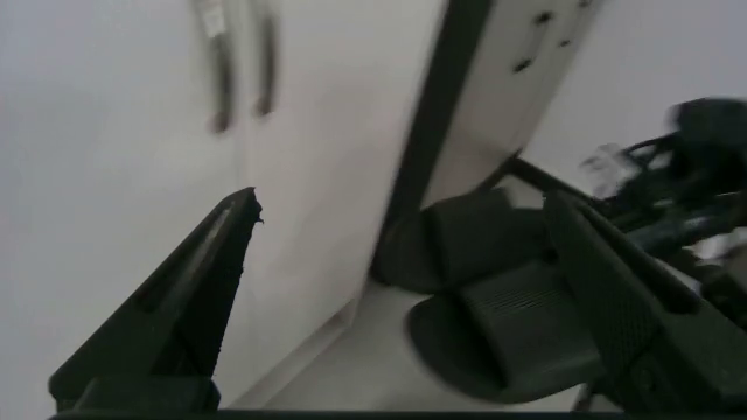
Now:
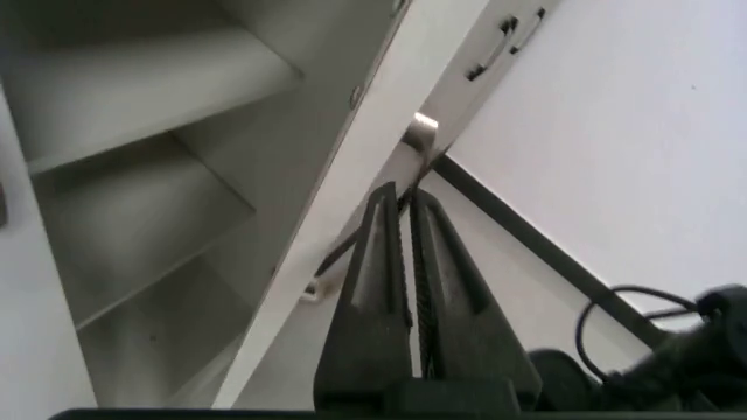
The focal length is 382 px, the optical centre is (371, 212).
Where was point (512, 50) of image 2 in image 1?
[563, 43]
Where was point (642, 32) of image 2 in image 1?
out of view
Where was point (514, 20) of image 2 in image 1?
[549, 12]
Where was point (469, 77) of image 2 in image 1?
[516, 70]
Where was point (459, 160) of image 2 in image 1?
[535, 158]
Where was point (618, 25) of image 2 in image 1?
out of view
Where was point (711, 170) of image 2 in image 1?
out of view
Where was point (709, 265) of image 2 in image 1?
out of view
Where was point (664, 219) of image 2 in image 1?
out of view
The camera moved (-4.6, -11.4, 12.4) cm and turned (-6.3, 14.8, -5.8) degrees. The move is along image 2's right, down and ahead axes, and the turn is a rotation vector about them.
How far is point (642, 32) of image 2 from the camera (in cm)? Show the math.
Same point in image 1: out of view, so can't triangulate
Depth ≈ 79.4 cm
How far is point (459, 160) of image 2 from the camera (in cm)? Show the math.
Same point in image 1: (535, 158)
Lens distortion: small
Without the rotation = (535, 158) rotated by (6.3, -14.8, 5.8) degrees = (436, 131)
Disparity in y = 131 - 160 = -29 px
Pixels from centre = 131 - 212 = -81 px
Depth = (focal length × move down - pixels from centre × move ahead) / disparity = (382 × (-11.4) - (-81) × 12.4) / (-29) = (-4354.8 - (-1004.4)) / (-29) = -3350.4 / (-29) = 115.5 cm
